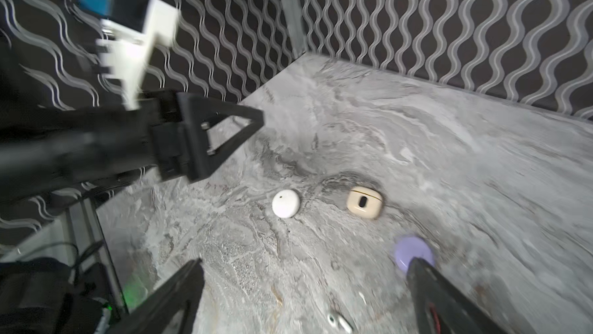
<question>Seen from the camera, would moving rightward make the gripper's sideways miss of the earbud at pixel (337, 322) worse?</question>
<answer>No</answer>
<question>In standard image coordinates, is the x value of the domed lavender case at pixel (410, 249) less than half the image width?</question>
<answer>No</answer>
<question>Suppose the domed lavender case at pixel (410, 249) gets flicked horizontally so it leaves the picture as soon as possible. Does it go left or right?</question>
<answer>Right</answer>
